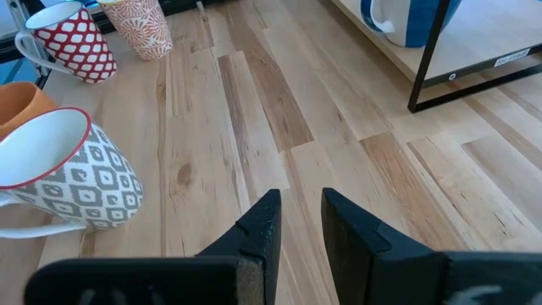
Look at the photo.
Question: Which way in the image would the blue mug at x=407, y=13 need to slide to cover the grey-patterned white mug at x=69, y=174, right or left?
Answer: left

Question: Suppose the grey-patterned white mug at x=69, y=174 gets towed away from the blue mug at x=407, y=13. Which side of the grey-patterned white mug at x=69, y=174 is at the back, left or right?
Answer: right

